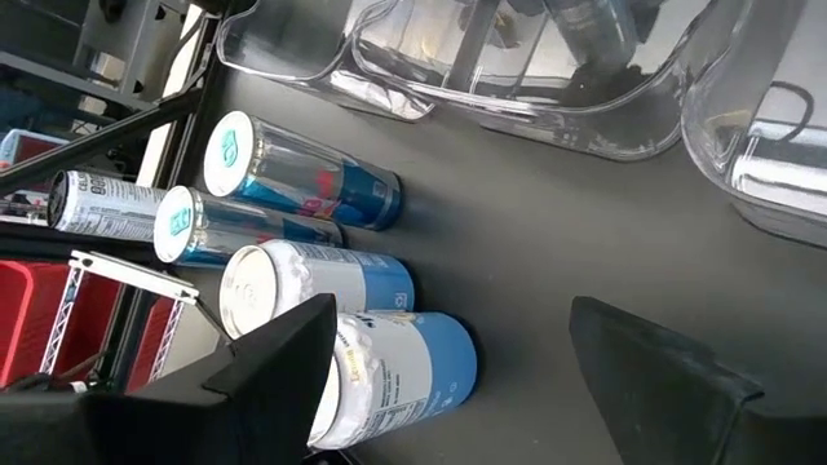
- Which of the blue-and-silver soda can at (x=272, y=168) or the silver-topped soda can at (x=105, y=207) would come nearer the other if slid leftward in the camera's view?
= the blue-and-silver soda can
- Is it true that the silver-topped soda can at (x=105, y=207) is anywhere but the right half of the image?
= yes
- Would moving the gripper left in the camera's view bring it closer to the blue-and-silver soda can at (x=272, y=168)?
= yes
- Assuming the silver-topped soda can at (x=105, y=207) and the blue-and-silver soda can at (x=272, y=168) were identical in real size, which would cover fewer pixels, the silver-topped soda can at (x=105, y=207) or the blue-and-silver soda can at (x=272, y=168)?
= the silver-topped soda can
